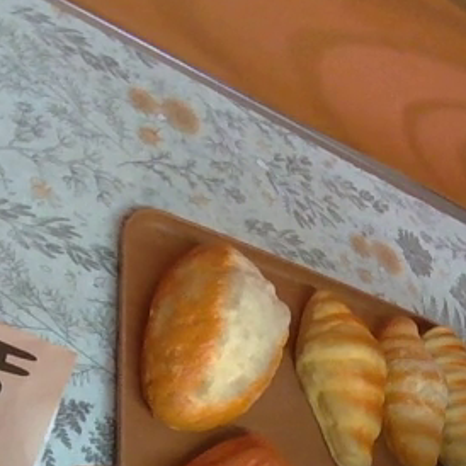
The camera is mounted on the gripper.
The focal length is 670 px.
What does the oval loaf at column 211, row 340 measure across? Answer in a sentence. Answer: My estimate is 0.092 meters.
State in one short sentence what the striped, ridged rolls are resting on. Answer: The ridged rolls are resting on a brown tray.
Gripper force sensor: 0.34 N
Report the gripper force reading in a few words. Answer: 0.34 N
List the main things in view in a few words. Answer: Bread rolls, brown tray, patterned cloth, card with dark lettering
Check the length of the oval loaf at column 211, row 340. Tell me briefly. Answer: close to 0.129 meters
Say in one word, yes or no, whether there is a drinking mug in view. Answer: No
